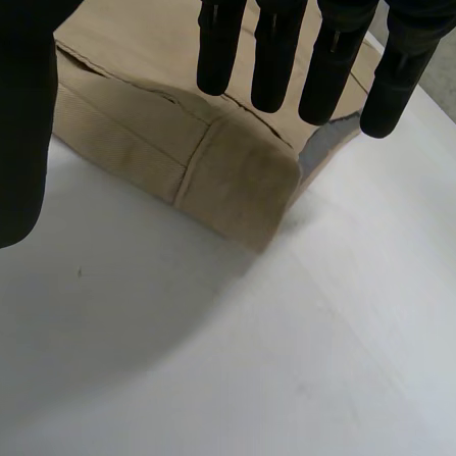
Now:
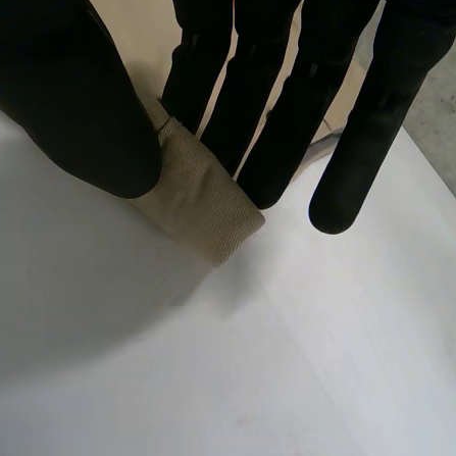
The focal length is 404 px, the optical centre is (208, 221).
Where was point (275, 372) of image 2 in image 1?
[325, 348]
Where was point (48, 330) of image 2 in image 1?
[127, 323]
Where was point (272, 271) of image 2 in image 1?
[312, 256]
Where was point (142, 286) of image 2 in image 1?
[198, 280]
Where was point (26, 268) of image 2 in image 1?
[102, 274]
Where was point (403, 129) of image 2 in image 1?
[430, 99]
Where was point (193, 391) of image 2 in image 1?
[253, 367]
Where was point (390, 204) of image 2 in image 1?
[422, 179]
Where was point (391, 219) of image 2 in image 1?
[424, 194]
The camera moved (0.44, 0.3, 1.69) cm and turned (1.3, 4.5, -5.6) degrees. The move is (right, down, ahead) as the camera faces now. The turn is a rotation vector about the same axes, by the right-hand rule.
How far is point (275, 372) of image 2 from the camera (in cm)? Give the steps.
Match in image 1: (325, 348)
Lens distortion: small
Without the rotation = (325, 348) rotated by (-1.3, -4.5, 5.6) degrees = (279, 365)
Disparity in y = 365 − 372 = -7 px, too small to triangulate
Depth ≈ 15.5 cm
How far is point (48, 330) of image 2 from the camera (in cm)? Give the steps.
Match in image 1: (127, 323)
Lens distortion: small
Without the rotation = (127, 323) rotated by (-1.3, -4.5, 5.6) degrees = (82, 325)
Disparity in x = 82 − 48 = 34 px
Pixels from centre = 82 − 208 = -126 px
Depth = (focal length × move right − pixels from centre × move ahead) / disparity = (404 × 0.44 − (-126) × 1.69) / 34 = (177.76 − (-212.94)) / 34 = 390.7 / 34 = 11.5 cm
